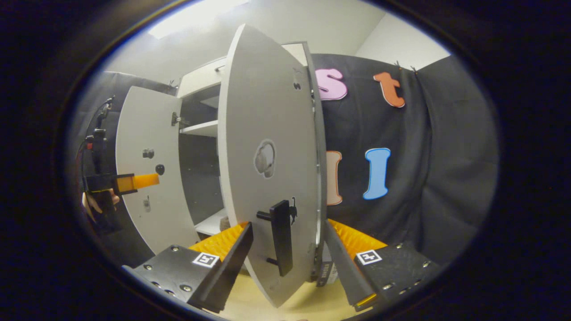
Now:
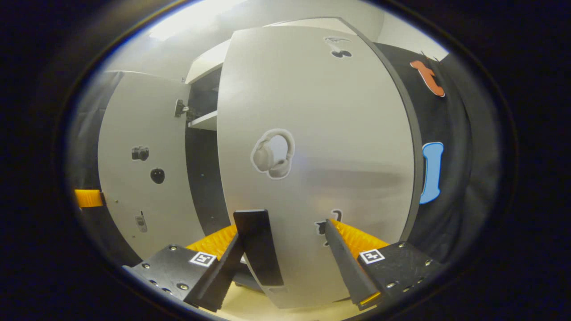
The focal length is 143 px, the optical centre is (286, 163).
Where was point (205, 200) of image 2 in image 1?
[191, 188]
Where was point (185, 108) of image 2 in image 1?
[178, 118]
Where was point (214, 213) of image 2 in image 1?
[197, 199]
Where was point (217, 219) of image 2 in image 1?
[200, 204]
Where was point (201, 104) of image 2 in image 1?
[188, 114]
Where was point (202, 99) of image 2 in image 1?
[189, 110]
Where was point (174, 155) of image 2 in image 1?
[171, 155]
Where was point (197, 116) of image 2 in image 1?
[188, 124]
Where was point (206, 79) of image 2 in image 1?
[194, 95]
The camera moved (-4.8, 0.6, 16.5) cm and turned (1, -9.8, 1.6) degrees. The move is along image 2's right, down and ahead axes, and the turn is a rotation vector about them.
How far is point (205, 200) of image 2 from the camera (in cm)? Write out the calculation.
In image 1: (191, 188)
Lens distortion: too large to triangulate
Estimated depth ≈ 38.0 cm
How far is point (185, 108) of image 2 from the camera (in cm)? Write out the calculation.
In image 1: (178, 118)
Lens distortion: too large to triangulate
Estimated depth ≈ 30.1 cm
